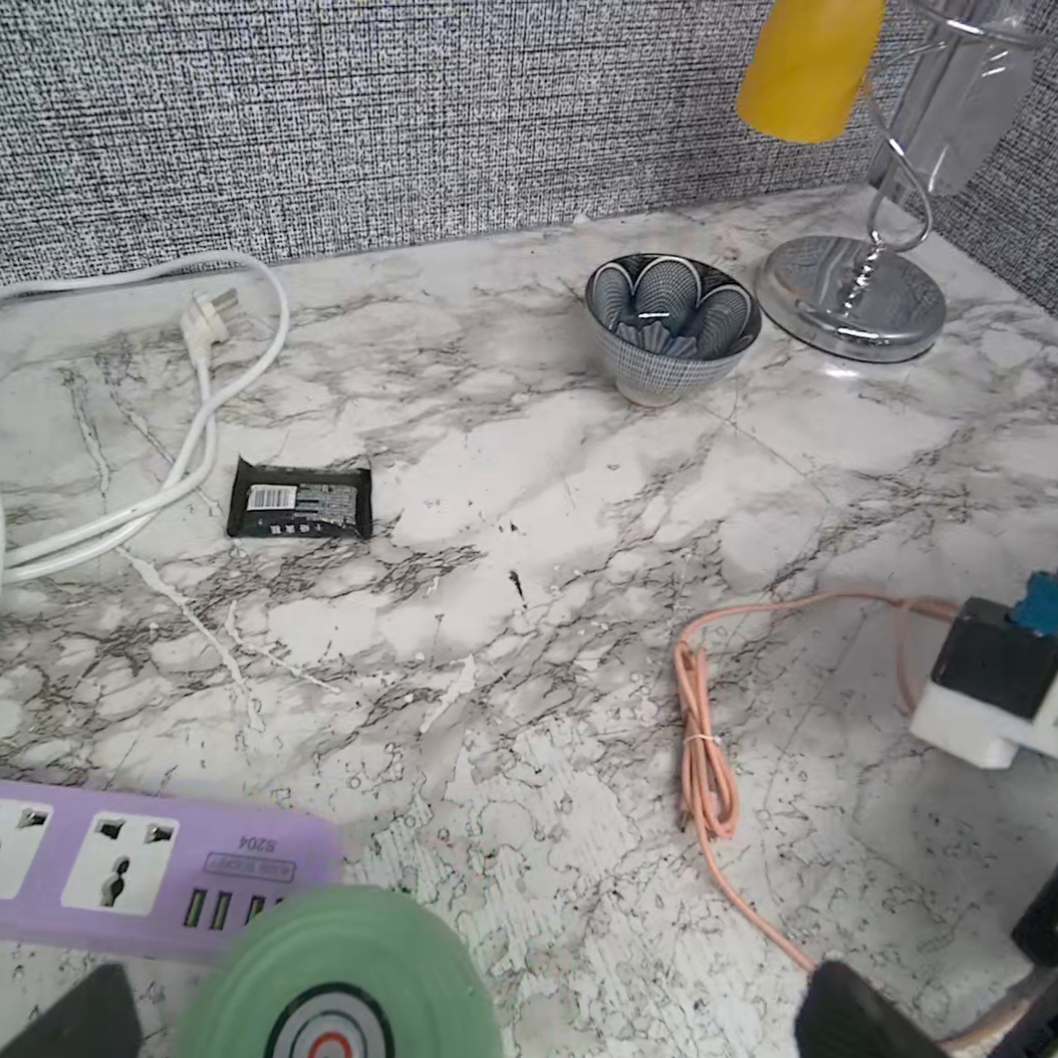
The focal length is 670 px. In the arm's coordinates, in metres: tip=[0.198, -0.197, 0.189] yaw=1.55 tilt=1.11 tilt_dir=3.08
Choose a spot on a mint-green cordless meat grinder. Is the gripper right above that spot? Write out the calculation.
Mint-green cordless meat grinder: at (335, 1053)
Where the gripper would land: (432, 1048)
Offset right in the picture: about -0.021 m
Offset up in the picture: about -0.001 m
Picture right, in the arm's axes = (cos(yaw), sin(yaw)) = (cos(1.55), sin(1.55)) = (0.021, 1.000)
Picture up, in the arm's axes = (-sin(yaw), cos(yaw)) = (-1.000, 0.021)
Move = offset right * picture right + offset up * picture up = -0.021 * (0.021, 1.000) + (-0.001) * (-1.000, 0.021) = (0.001, -0.021) m
Target = tip + move = (0.198, -0.197) + (0.001, -0.021) = (0.199, -0.218) m
Length of the move = sqrt(0.001^2 + (-0.021)^2) = 0.021 m
Lined up (within 0.02 m)? 0.021 >= 0.02, so no
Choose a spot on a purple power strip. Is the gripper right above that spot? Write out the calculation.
Purple power strip: at (97, 863)
Where the gripper would land: (432, 1048)
Offset right in the picture: about -0.118 m
Offset up in the picture: about 0.061 m
Picture right, in the arm's axes = (cos(yaw), sin(yaw)) = (cos(1.55), sin(1.55)) = (0.021, 1.000)
Picture up, in the arm's axes = (-sin(yaw), cos(yaw)) = (-1.000, 0.021)
Move = offset right * picture right + offset up * picture up = -0.118 * (0.021, 1.000) + 0.061 * (-1.000, 0.021) = (-0.063, -0.117) m
Target = tip + move = (0.198, -0.197) + (-0.063, -0.117) = (0.135, -0.314) m
Length of the move = sqrt((-0.063)^2 + (-0.117)^2) = 0.133 m
Lined up (within 0.02 m)? 0.133 >= 0.02, so no
